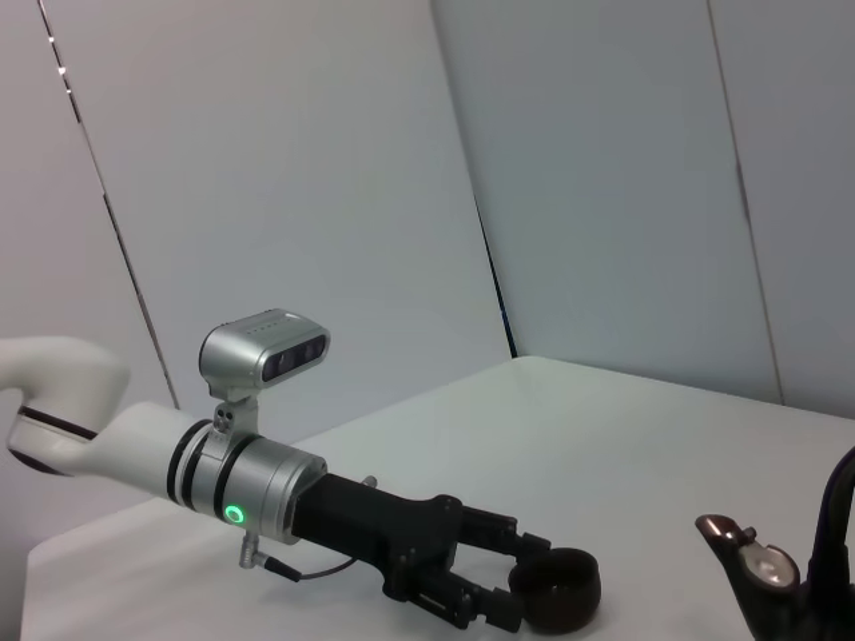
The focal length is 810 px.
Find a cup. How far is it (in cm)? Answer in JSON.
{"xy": [555, 590], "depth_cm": 45.3}
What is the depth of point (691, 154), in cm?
68.9
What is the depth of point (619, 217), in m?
0.793
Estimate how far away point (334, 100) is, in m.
0.905
